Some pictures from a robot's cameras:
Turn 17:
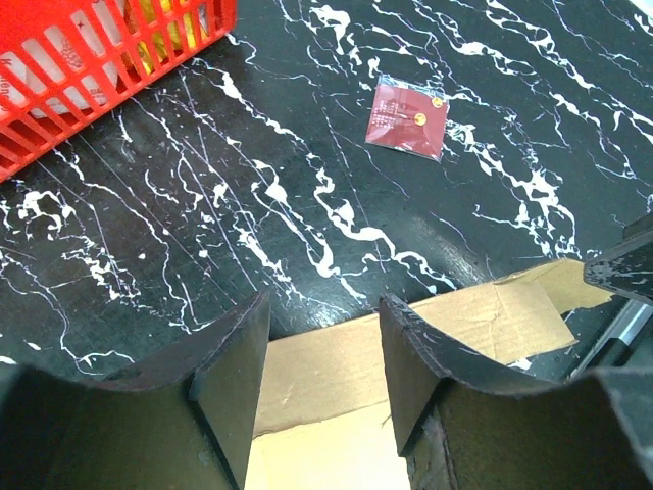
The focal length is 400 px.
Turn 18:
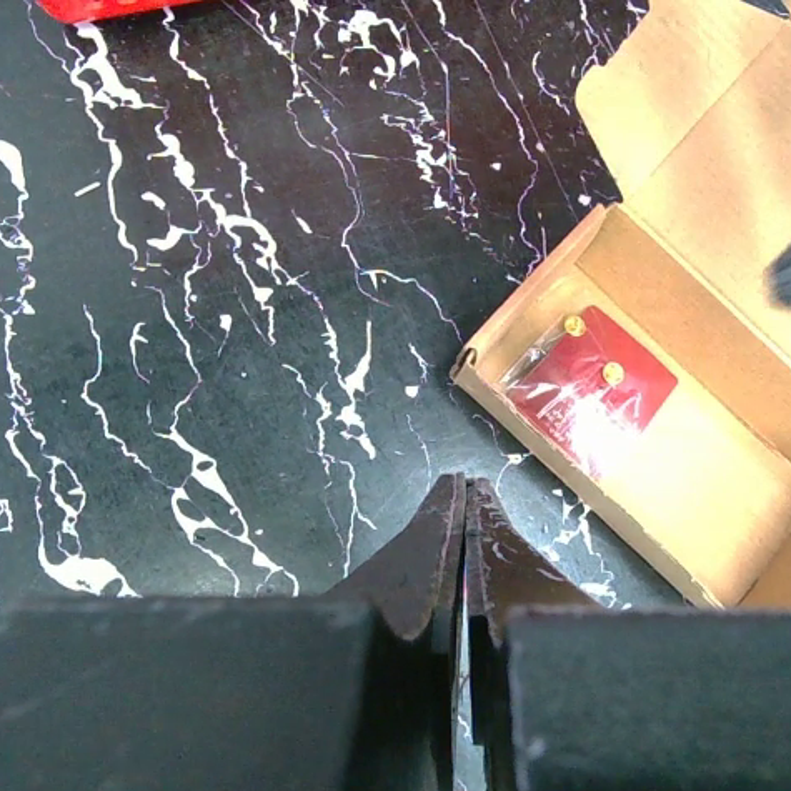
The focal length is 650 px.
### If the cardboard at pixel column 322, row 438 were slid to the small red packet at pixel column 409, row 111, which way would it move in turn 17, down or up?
up

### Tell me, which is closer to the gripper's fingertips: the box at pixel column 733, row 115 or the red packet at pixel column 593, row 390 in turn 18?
red packet

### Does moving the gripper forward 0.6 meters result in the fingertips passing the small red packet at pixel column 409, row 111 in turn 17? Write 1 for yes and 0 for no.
1

